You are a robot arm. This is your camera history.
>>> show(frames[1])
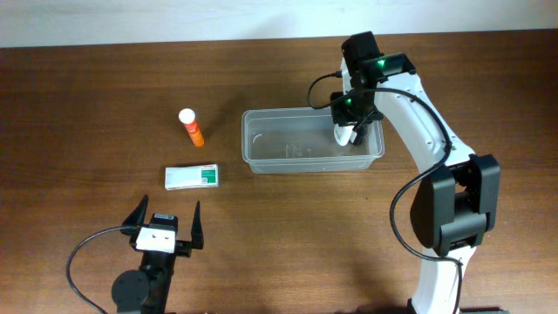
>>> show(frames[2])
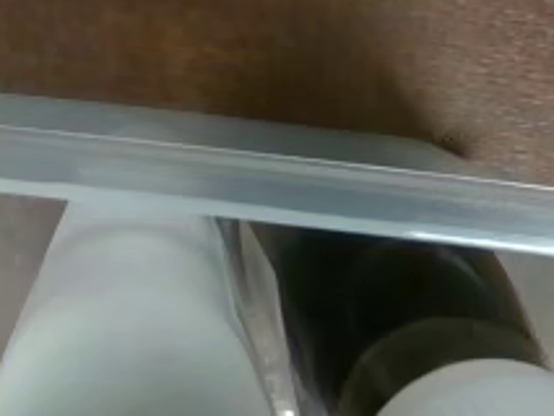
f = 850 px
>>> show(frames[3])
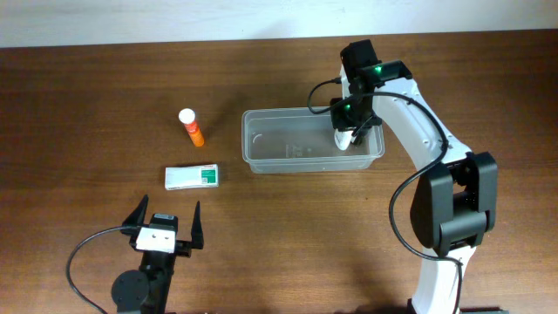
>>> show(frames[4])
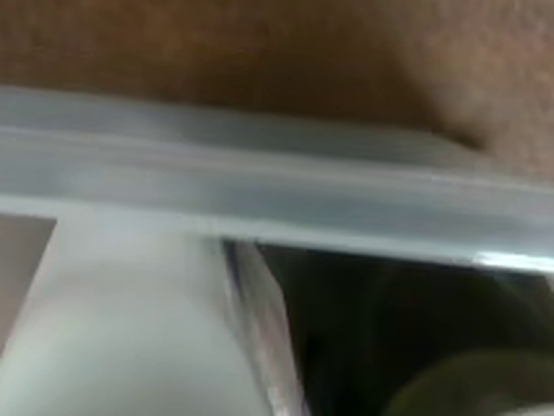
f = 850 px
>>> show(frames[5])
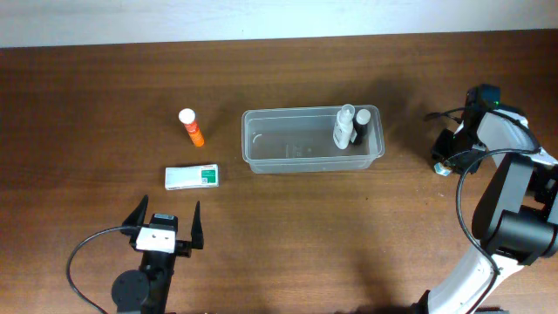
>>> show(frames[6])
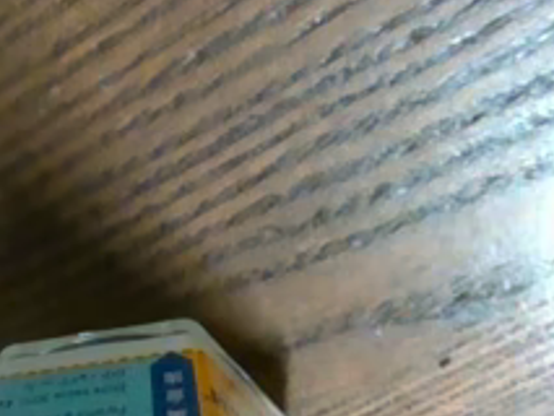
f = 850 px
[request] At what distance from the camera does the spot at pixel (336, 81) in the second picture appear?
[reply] It's 18.8 centimetres away.
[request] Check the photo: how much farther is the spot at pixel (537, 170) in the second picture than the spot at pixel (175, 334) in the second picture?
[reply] 10.2 centimetres behind.
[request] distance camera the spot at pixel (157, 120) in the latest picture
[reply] The depth is 8.9 centimetres.
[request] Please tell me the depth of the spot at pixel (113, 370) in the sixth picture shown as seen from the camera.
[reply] The camera is 8.6 centimetres from the spot at pixel (113, 370) in the sixth picture shown.
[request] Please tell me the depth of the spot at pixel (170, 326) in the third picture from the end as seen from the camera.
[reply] Roughly 9.9 centimetres from the viewpoint.
